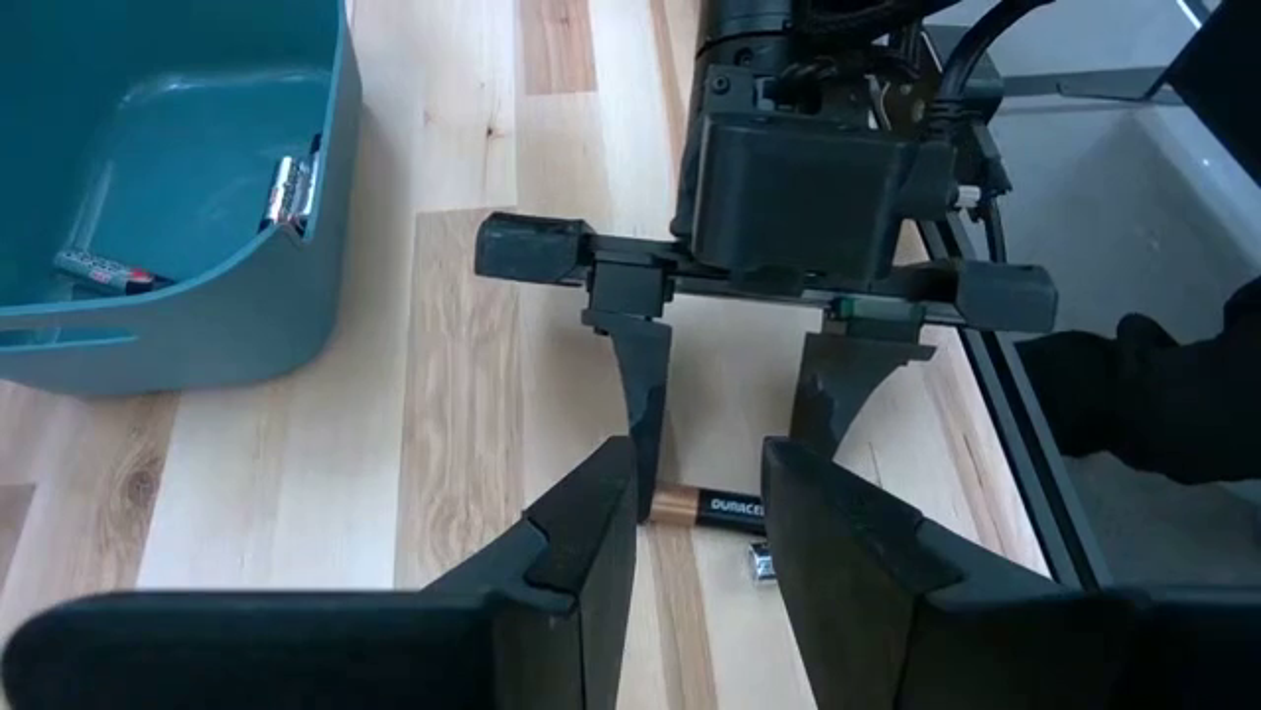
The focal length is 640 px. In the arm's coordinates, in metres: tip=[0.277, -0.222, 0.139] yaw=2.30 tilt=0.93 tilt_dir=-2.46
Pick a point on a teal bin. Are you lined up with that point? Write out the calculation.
Teal bin: at (168, 91)
Going straight down, the gripper lands at: (640, 625)
Error right in the image: about -0.242 m
Error up in the image: about 0.243 m
Image right, in the arm's axes = (cos(yaw), sin(yaw)) = (cos(2.30), sin(2.30)) = (-0.666, 0.746)
Image up, in the arm's axes = (-sin(yaw), cos(yaw)) = (-0.746, -0.666)
Move = error right * image right + error up * image up = -0.242 * (-0.666, 0.746) + 0.243 * (-0.746, -0.666) = (-0.020, -0.342) m
New position = tip + move = (0.277, -0.222) + (-0.020, -0.342) = (0.257, -0.564) m
Distance to move = sqrt((-0.020)^2 + (-0.342)^2) = 0.343 m
Lined up (within 0.02 m)? 0.343 >= 0.02, so no
